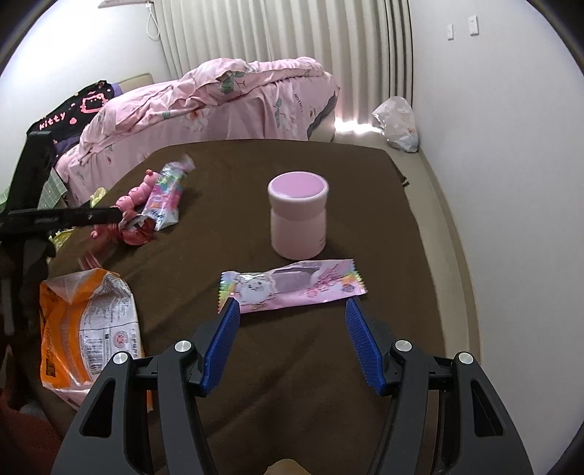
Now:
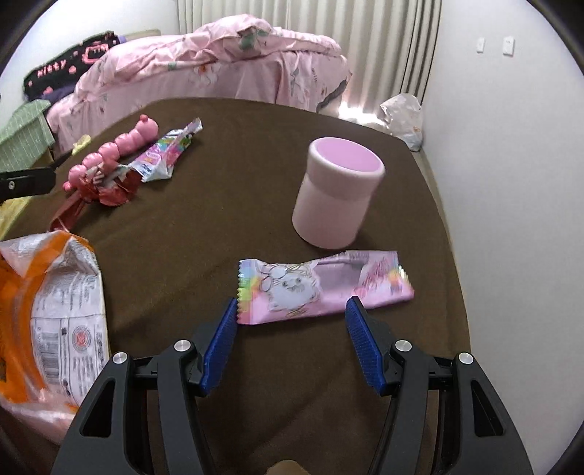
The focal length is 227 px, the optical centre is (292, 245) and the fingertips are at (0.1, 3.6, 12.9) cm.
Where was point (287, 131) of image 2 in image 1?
[271, 165]
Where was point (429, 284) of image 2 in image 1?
[391, 282]
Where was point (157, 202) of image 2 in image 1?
[169, 241]
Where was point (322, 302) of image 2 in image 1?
[278, 299]
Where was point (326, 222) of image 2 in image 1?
[293, 240]
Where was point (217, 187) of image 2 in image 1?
[213, 224]
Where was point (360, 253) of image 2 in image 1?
[312, 262]
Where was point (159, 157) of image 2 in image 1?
[163, 200]
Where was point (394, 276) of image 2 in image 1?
[349, 279]
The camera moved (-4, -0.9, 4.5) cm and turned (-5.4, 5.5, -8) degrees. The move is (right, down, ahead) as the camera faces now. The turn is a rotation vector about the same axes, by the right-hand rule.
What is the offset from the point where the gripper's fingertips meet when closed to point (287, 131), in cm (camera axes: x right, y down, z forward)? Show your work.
In image 1: (271, 165)
Lens distortion: small
With the camera's turn undone = (271, 165) rotated by (5.4, -5.5, 8) degrees = (261, 135)
Shift in x = 261 - 287 = -26 px
Pixels from centre = 261 - 292 = -31 px
Depth = (focal length × move right - pixels from centre × move ahead) / shift = (227 × (-4) - (-31) × 4.5) / (-26) = (-908 - (-139.5)) / (-26) = -768.5 / (-26) = 29.6 cm
Right of the camera ≈ -0.7 cm
Down from the camera ≈ -16.3 cm
Offset = (right, down, depth) - fingertips = (-0.7, -16.3, 29.6) - (0.1, 3.6, 12.9) = (-0.8, -19.9, 16.7) cm
Would the fingertips close on that exact spot? no
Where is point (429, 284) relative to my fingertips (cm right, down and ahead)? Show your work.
In image 1: (391, 282)
Lens distortion: too large to triangulate
Depth by eye ≈ 15.4 cm
Right of the camera ≈ 10.8 cm
Down from the camera ≈ 3.1 cm
Offset = (right, down, depth) - fingertips = (10.8, 3.1, 15.4) - (0.1, 3.6, 12.9) = (10.7, -0.5, 2.5) cm
Would the fingertips close on that exact spot? no
